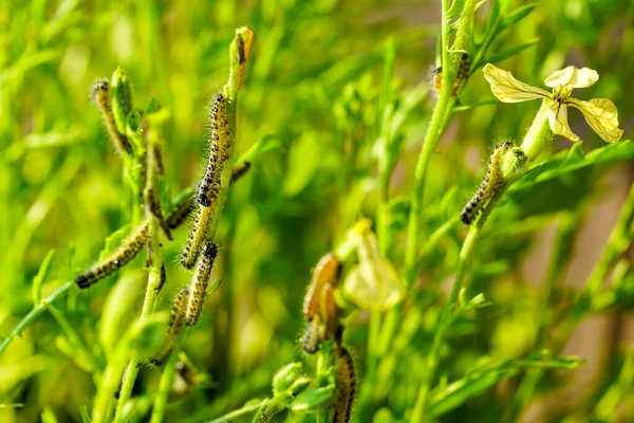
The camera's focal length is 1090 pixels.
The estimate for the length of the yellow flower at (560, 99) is 2.9 centimeters.
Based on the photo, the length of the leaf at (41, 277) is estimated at 1.2 centimeters.
